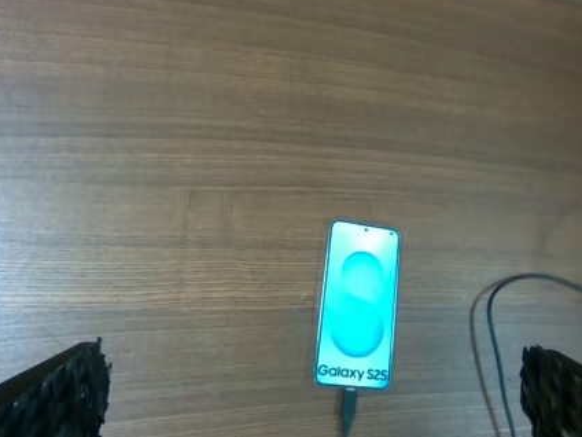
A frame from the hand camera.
I need the width of the phone. I need it in cm.
7.3

Along its longest axis, how long is the phone (cm)?
14.6

Tell me how far into the scene the phone sits, measured from the camera. I need it in cm.
41.0

